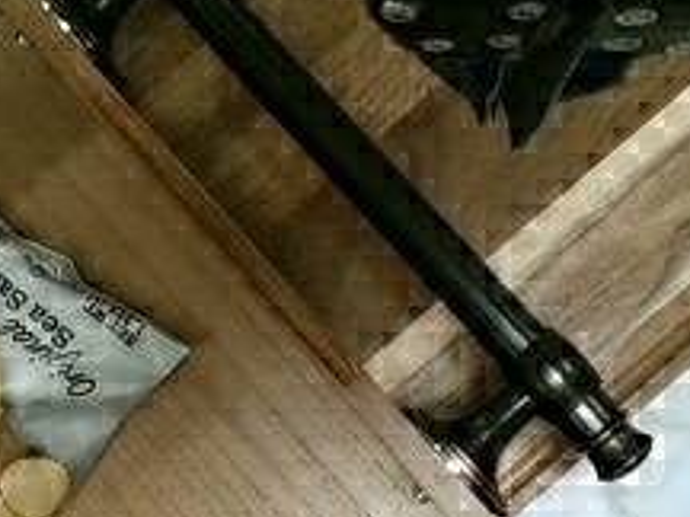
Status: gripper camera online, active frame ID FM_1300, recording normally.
<question>depth of the black bar handle at column 368, row 189
I need it in centimetres.</question>
<answer>About 37.3 cm.</answer>
<question>I'm checking: the spot at pixel column 62, row 362 further than 70 cm from the camera?</question>
<answer>No.</answer>
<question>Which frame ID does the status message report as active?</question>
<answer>FM_1300</answer>
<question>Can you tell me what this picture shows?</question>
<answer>A dark metal bar with a rounded end is mounted on a wooden surface, with a silvery snack bag at the left and a dark object with metal studs at the top.</answer>
<question>So how far away from us is the spot at pixel column 362, row 177 in this picture? I need it in centimetres.</question>
<answer>That's 37.4 cm.</answer>
<question>How far do you reckon the spot at pixel column 30, row 435 is from the black bar handle at column 368, row 189? I need it in centimetres.</question>
<answer>Somewhere around 16.3 cm.</answer>
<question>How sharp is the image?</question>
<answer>It is rather soft, with visible blocky compression artifacts.</answer>
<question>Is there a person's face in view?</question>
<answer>No, there is no face in view.</answer>
